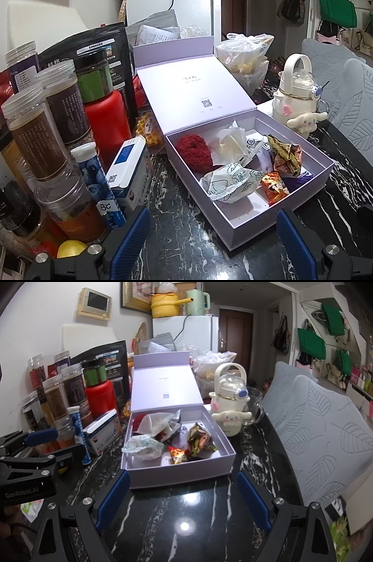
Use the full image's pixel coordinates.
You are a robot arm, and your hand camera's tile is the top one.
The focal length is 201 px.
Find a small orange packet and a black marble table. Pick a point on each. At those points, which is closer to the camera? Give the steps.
Small orange packet: at (274, 187), depth ~ 29.3 cm
Black marble table: at (200, 277), depth ~ 22.0 cm
Compare the depths: 22.0 < 29.3
Closer to the camera: black marble table
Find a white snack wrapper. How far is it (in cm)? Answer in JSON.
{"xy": [229, 185], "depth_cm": 26.7}
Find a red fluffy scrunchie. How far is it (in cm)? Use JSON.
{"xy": [195, 151], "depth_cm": 33.8}
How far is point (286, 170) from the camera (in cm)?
30.7
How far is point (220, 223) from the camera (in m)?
0.248
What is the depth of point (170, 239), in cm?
26.3
